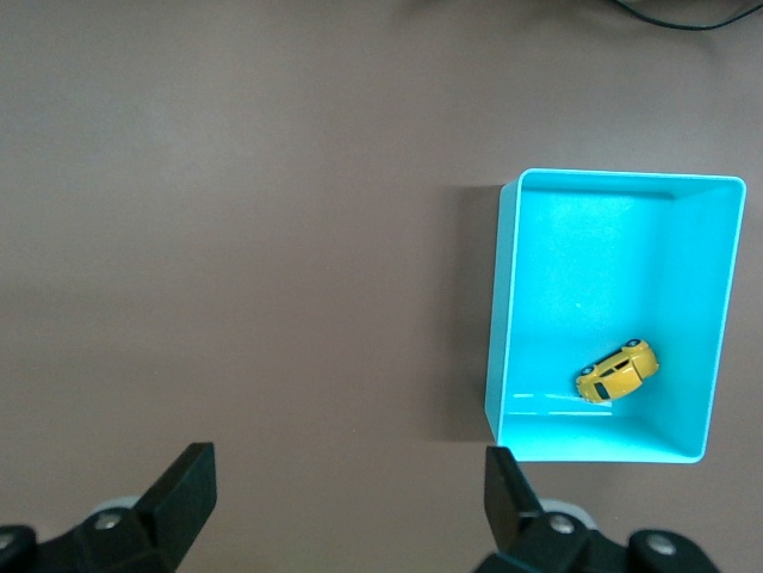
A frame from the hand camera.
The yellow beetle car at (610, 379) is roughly 0.051 m across.
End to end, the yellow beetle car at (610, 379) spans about 0.101 m.
